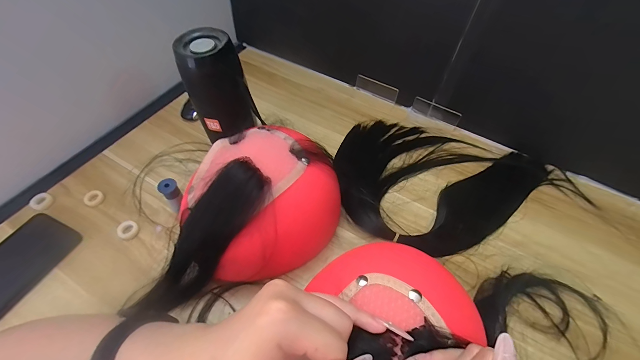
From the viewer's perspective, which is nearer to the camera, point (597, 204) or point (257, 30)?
point (597, 204)

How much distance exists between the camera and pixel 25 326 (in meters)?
0.245

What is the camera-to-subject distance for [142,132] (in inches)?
18.58

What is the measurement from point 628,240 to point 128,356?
58.0 cm

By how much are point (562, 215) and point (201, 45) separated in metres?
0.514

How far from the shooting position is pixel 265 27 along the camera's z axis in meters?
0.635

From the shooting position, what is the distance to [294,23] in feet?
2.174

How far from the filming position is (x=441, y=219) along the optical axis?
0.392 metres

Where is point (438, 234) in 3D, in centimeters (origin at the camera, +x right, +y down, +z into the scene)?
(15.6, 7.2, 37.9)

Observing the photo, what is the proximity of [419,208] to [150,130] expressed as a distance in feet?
1.441

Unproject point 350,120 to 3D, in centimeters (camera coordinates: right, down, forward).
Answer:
(5.3, -10.4, 50.5)

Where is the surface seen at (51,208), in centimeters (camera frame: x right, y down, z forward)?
(-36.4, 3.9, 39.0)

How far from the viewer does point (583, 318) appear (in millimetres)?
325

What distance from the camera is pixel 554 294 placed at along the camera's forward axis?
13.44 inches

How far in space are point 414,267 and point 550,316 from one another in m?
0.193

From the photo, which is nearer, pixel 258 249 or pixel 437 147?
pixel 258 249

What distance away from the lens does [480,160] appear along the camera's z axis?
46.1cm

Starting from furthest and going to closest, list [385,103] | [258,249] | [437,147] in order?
[385,103] > [437,147] > [258,249]

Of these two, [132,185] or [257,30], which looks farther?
[257,30]

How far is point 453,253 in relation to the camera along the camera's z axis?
0.368 metres

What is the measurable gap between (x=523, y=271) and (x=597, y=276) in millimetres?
103

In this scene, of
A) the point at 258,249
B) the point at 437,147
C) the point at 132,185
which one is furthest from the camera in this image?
the point at 437,147

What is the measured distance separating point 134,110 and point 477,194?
567 mm
